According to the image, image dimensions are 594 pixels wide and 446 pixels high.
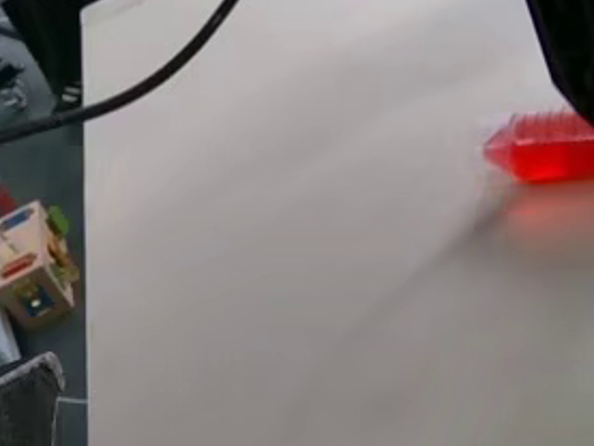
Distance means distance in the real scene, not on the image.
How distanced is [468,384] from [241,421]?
7.6 cm

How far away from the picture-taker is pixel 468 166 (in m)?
0.366

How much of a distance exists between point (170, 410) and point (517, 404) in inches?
4.73

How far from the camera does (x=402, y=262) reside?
32.6cm

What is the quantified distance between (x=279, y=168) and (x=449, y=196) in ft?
0.305

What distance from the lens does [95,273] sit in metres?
0.388

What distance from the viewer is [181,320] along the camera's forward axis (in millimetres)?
337

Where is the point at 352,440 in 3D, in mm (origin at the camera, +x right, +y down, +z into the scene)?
(18, 68, 259)

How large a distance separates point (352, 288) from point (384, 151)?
9.4cm

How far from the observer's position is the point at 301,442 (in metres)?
0.266

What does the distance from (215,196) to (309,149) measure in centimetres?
5.1

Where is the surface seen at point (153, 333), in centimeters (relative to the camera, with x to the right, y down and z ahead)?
(-5.8, 4.5, 33.6)

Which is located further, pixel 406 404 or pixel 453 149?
pixel 453 149

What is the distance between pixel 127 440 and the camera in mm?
289

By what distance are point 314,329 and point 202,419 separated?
53 mm

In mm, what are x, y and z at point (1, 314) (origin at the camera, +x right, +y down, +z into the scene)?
(-518, 159, 1446)

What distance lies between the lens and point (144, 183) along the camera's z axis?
0.442 metres

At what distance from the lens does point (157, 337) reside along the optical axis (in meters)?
0.333

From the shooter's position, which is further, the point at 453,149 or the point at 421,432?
the point at 453,149

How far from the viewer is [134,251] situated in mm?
392
